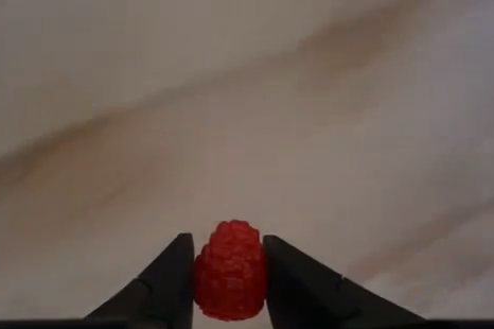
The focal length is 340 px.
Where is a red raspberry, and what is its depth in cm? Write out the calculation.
Pixel: (230, 264)
Edge pixels: (231, 221), (231, 319)
Size in pixels = 319 - 221 = 98 px
Real size ~ 2.8 cm
Distance from the camera = focal length * real size / size in pixels = 340 * 2.8 / 98 = 9.7 cm
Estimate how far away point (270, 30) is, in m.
0.154
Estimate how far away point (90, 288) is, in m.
0.152
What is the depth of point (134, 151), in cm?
14.6
